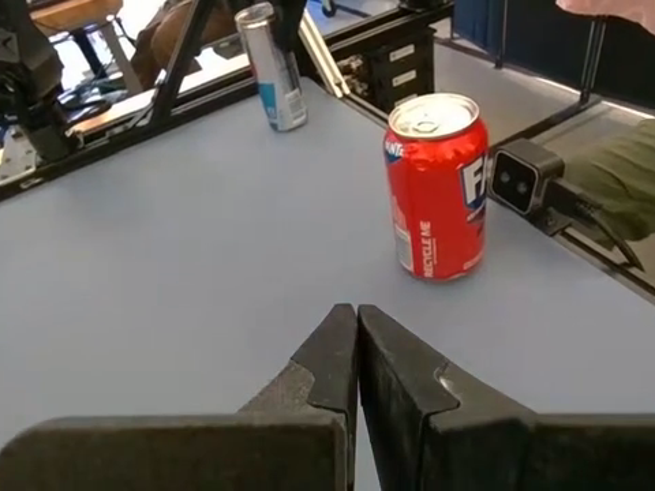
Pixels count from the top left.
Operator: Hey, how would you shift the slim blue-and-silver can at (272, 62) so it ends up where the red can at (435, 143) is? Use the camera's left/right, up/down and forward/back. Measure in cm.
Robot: right 12.1 centimeters; down 15.4 centimeters; back 24.5 centimeters
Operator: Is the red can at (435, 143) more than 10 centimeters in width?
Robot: nope
